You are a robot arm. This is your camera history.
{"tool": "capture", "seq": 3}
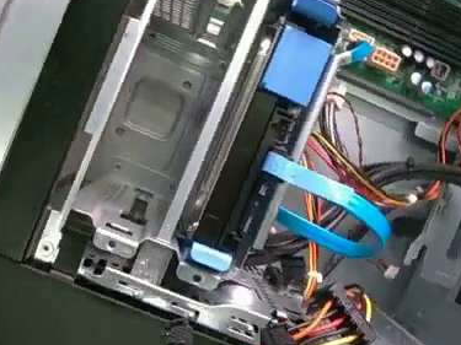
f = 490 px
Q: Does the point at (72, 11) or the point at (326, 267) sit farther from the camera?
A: the point at (326, 267)
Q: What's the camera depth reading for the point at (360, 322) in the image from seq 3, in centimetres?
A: ~18.2 centimetres
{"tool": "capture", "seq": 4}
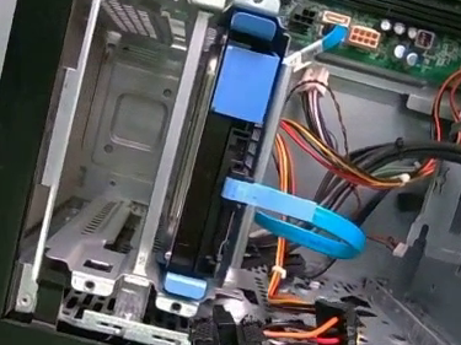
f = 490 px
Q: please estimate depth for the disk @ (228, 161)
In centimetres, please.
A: ~19.5 centimetres
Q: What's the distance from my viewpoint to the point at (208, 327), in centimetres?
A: ~15.6 centimetres
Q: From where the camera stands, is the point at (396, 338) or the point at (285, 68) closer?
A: the point at (285, 68)
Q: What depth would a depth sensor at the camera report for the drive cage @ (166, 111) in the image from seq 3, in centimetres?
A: ~34.1 centimetres
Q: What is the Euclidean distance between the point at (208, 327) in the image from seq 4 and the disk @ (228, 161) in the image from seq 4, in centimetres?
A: ~6.7 centimetres
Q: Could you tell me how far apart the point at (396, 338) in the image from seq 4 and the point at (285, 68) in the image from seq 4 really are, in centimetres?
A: ~16.5 centimetres
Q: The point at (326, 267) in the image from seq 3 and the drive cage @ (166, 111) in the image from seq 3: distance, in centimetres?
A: ~15.8 centimetres
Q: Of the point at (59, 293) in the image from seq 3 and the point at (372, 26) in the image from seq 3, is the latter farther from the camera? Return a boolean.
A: true
